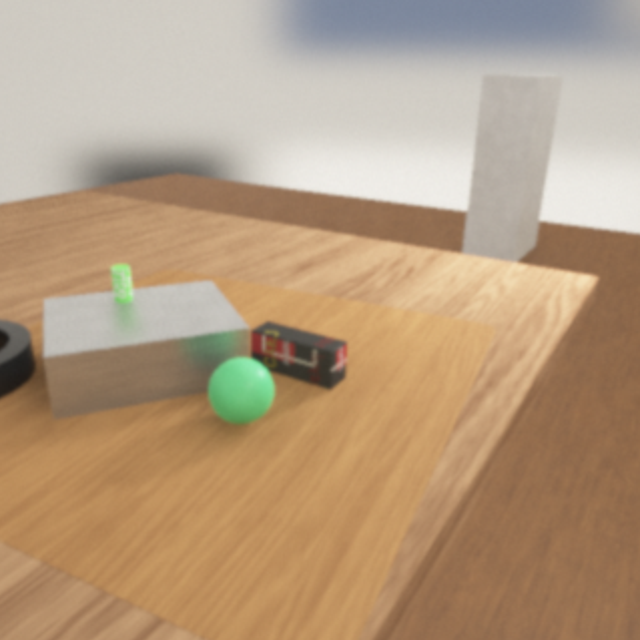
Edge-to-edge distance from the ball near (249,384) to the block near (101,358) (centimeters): 2.1 cm
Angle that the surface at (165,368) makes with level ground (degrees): 90 deg
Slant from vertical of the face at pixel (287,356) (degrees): 0 deg
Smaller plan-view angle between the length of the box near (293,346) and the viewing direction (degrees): 60 deg
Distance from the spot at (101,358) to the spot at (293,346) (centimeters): 12.6 cm
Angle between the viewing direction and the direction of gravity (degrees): 68 deg
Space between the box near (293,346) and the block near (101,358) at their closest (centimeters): 0.9 cm
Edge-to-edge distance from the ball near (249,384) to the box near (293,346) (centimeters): 4.1 cm
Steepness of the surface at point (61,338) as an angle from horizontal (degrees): 0 deg
